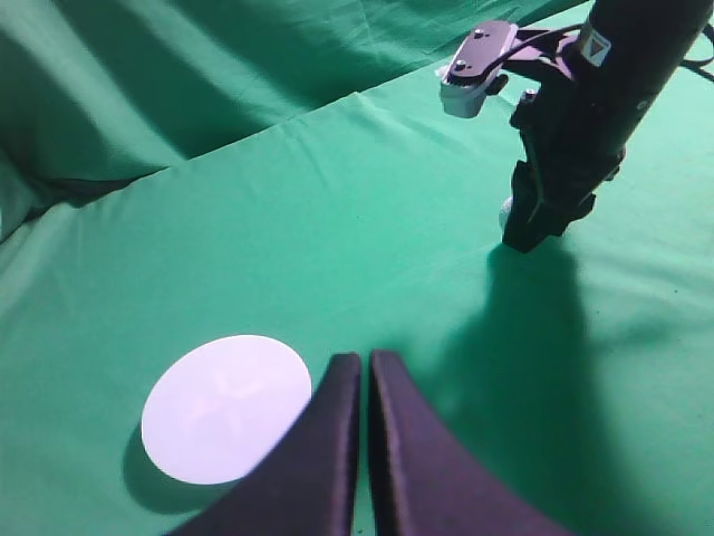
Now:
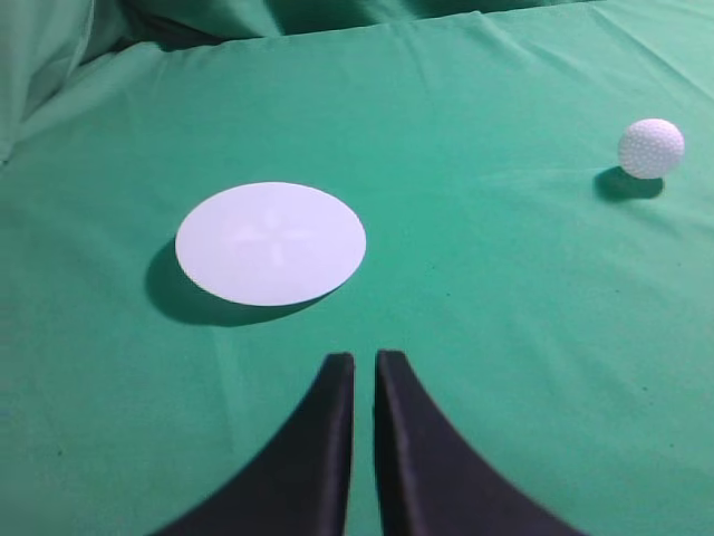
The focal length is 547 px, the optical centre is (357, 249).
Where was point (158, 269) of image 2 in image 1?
[133, 464]
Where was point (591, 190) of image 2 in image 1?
[486, 271]
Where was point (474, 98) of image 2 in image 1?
[371, 193]
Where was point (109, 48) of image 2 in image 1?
[22, 221]
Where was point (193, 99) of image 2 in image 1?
[118, 259]
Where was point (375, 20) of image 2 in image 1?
[266, 124]
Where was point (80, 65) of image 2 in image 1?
[1, 245]
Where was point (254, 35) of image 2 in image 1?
[158, 168]
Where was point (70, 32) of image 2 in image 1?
out of view
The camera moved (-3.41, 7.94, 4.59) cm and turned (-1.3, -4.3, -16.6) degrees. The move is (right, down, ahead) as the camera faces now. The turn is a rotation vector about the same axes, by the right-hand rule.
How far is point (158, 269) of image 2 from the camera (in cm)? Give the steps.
In image 1: (133, 464)
Lens distortion: small
Without the rotation = (133, 464) rotated by (1.3, 4.3, 16.6) degrees = (133, 379)
Shift in y = 379 - 269 = 110 px
Pixels from centre = 379 - 249 = 130 px
Depth = (focal length * move down - pixels from centre * move ahead) / shift = (547 * 7.94 - 130 * 4.59) / 110 = (4343.18 - 596.7) / 110 = 3746.48 / 110 = 34.1 cm
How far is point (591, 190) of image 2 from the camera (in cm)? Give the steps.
In image 1: (486, 271)
Lens distortion: small
Without the rotation = (486, 271) rotated by (1.3, 4.3, 16.6) degrees = (519, 302)
Shift in y = 302 - 190 = 112 px
Pixels from centre = 302 - 249 = 53 px
Depth = (focal length * move down - pixels from centre * move ahead) / shift = (547 * 7.94 - 53 * 4.59) / 112 = (4343.18 - 243.27) / 112 = 4099.91 / 112 = 36.6 cm
